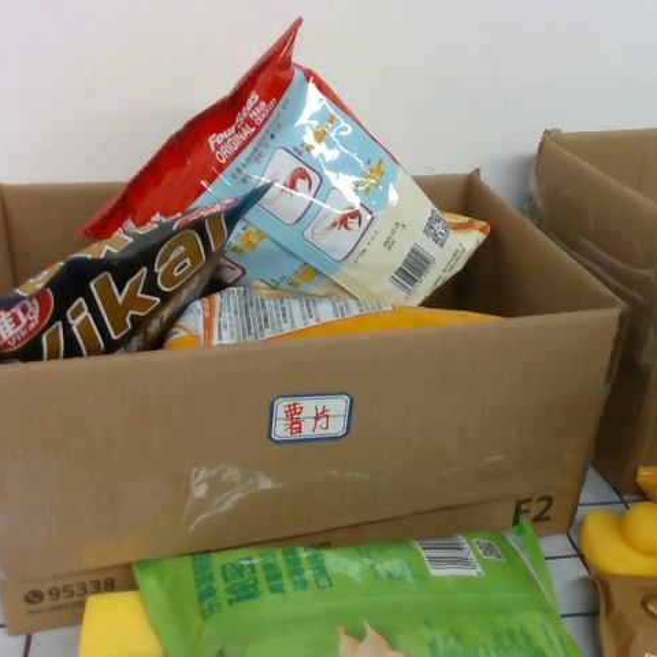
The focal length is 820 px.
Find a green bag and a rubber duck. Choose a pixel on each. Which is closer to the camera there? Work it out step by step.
Green bag: at (472, 594), depth ≈ 37.6 cm
Rubber duck: at (624, 544), depth ≈ 45.9 cm
Compare the depths: 37.6 < 45.9
Closer to the camera: green bag
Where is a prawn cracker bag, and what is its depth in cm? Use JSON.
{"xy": [345, 225], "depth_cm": 46.5}
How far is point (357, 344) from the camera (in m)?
0.363
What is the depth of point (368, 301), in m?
0.489
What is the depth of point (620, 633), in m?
0.419
